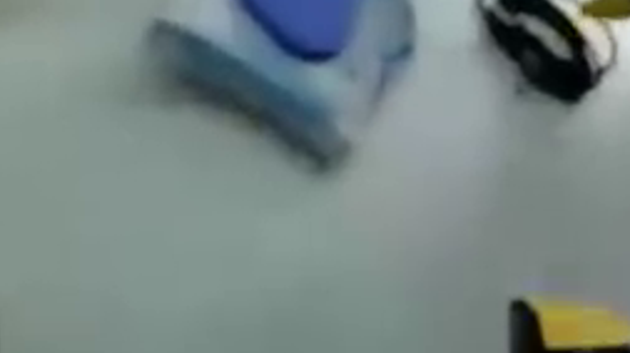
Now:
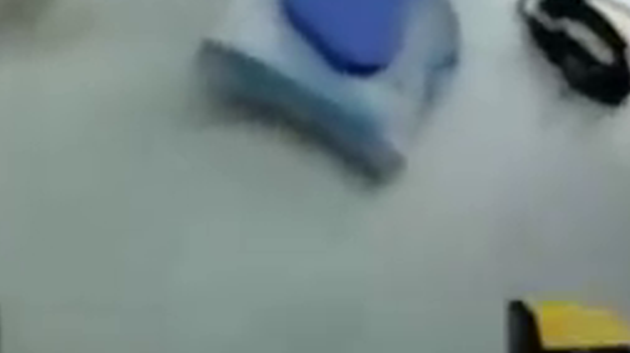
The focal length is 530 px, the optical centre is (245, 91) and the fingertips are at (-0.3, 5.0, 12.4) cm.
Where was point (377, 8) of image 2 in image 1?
out of view
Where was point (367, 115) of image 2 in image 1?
[319, 102]
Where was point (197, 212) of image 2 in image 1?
[146, 195]
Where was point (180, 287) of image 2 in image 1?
[130, 271]
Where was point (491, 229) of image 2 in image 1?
[446, 222]
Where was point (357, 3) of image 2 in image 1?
out of view
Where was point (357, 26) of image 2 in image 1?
[311, 12]
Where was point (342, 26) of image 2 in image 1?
[296, 11]
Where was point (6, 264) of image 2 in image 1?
out of view
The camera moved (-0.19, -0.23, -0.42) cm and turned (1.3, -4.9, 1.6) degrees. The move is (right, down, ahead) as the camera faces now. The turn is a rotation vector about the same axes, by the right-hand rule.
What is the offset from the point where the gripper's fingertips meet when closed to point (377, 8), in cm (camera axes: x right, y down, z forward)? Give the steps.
In image 1: out of view, so can't triangulate
Depth by eye ≈ 28.7 cm
Right of the camera ≈ 7.3 cm
Down from the camera ≈ -4.6 cm
From the fingertips = (right, down, depth) − fingertips = (7.3, -4.6, 28.7) − (-0.3, 5.0, 12.4) = (7.6, -9.6, 16.3) cm
Is that point where the fingertips would close? no
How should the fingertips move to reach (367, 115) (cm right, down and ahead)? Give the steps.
In image 1: (319, 102)
Lens distortion: small
Without the rotation = (319, 102) rotated by (-1.3, 4.9, -1.6) degrees = (366, 112)
Parallax in y = 112 − 115 = -3 px, too small to triangulate
Depth by eye ≈ 23.4 cm
Right of the camera = (x − centre x) × depth / focal length = (367 − 245) × 23.4 / 530 = 5.4 cm
Down from the camera = (y − centre y) × depth / focal length = (115 − 91) × 23.4 / 530 = 1.1 cm
From the fingertips = (right, down, depth) − fingertips = (5.4, 1.1, 23.4) − (-0.3, 5.0, 12.4) = (5.7, -3.9, 11.0) cm
Is that point where the fingertips would close? no
